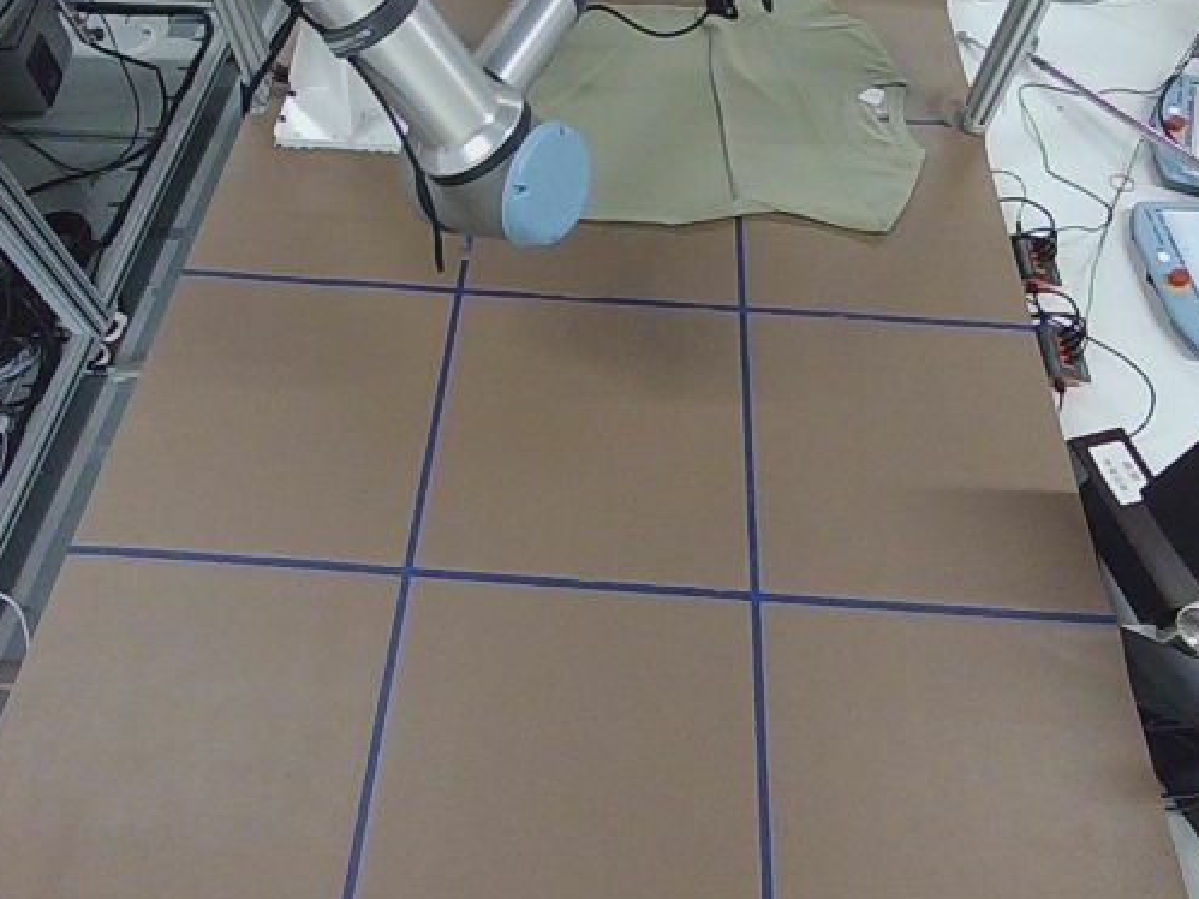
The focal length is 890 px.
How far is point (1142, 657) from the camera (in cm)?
102.5
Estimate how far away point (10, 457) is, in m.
1.858
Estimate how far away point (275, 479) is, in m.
1.087
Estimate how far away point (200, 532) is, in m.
1.048
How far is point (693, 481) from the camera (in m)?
1.087
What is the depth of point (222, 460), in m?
1.100
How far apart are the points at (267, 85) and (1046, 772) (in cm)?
140.5
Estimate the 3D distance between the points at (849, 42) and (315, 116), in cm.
92.6
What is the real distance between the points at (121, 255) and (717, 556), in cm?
181.4
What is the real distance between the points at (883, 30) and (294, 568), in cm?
131.9
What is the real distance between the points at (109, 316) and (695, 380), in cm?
162.2
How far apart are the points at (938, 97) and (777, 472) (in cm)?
77.8
